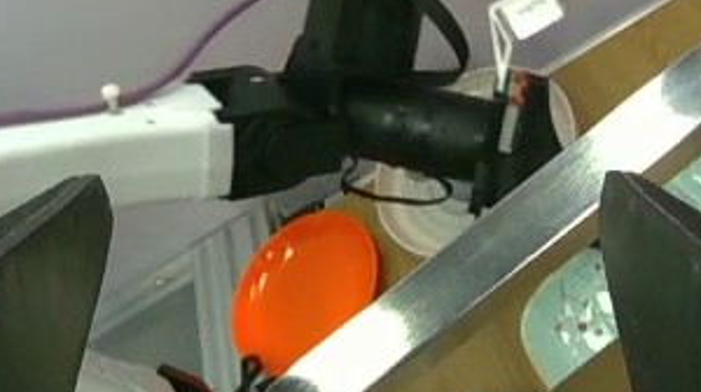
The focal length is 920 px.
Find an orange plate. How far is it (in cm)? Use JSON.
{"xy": [316, 271], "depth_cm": 79.9}
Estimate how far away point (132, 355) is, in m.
0.870
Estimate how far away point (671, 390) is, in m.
0.111
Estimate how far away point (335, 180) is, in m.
0.888
